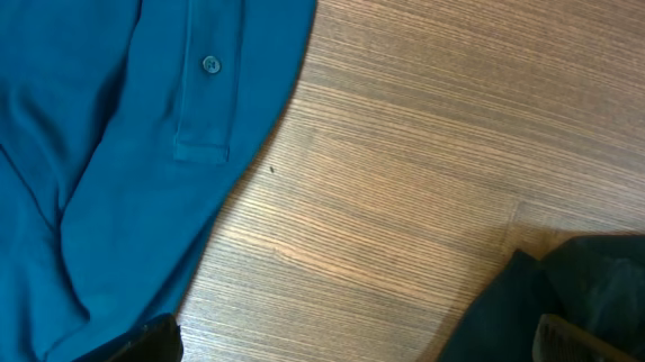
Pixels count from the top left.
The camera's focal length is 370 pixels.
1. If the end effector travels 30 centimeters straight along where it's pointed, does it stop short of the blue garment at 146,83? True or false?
False.
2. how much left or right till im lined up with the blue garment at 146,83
Approximately 14 centimeters to the left.
